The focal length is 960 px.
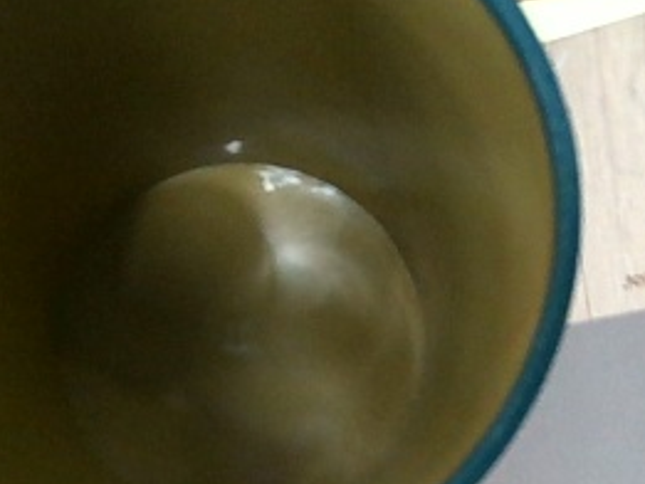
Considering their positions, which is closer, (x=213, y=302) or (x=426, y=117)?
(x=426, y=117)

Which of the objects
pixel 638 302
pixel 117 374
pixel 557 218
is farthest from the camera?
pixel 638 302

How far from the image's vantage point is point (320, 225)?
0.188 m

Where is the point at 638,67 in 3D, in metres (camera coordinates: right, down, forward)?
(0.156, -0.085, 0.488)

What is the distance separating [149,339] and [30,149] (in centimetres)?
5.2

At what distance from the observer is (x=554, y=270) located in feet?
0.338

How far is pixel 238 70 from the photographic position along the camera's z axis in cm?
15.2

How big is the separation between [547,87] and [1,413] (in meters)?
0.084

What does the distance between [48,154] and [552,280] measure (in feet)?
0.272

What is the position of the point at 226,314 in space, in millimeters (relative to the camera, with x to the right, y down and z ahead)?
(-19, 14, 185)

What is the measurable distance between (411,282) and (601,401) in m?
0.500

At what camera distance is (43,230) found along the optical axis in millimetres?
162

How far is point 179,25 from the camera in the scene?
5.44 inches

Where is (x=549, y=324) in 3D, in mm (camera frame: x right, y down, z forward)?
(24, 9, 102)

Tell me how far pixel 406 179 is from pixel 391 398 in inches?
1.70

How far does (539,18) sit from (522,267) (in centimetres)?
37.9

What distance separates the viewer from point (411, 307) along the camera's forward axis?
17.8 cm

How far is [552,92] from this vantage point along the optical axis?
0.104 meters

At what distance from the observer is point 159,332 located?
0.184 m

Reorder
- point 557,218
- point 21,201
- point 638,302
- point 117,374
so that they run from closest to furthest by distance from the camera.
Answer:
point 557,218
point 21,201
point 117,374
point 638,302

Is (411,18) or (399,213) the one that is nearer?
(411,18)

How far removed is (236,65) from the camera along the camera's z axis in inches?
5.96

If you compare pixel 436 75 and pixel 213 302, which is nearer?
pixel 436 75
